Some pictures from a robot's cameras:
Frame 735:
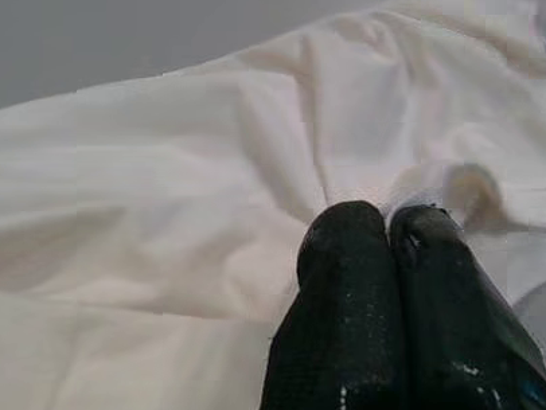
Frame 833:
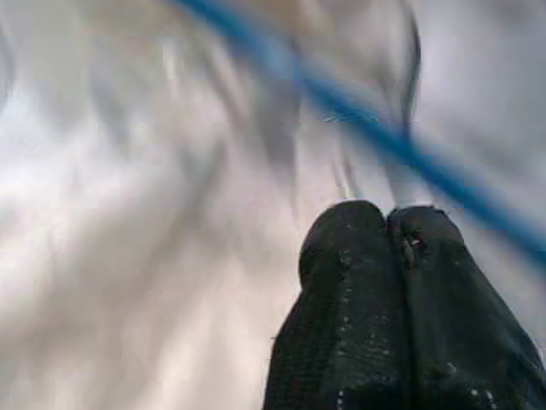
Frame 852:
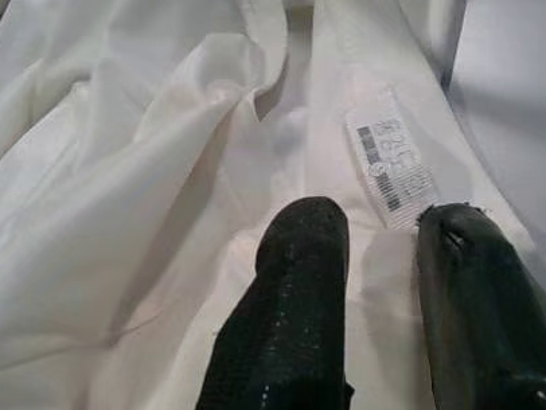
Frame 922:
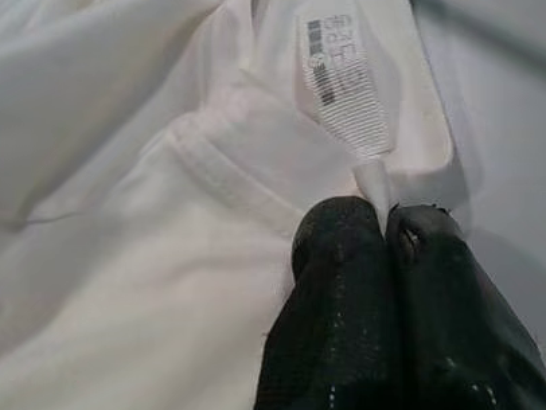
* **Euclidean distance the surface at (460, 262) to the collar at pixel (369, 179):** 4cm
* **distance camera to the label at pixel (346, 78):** 12cm
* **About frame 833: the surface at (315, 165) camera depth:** 19cm
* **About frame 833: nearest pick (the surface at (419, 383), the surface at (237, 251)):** The surface at (419, 383)
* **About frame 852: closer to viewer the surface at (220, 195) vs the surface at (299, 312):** The surface at (299, 312)
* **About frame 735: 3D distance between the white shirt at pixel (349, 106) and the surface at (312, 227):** 15cm
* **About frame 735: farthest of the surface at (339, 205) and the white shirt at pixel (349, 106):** The white shirt at pixel (349, 106)
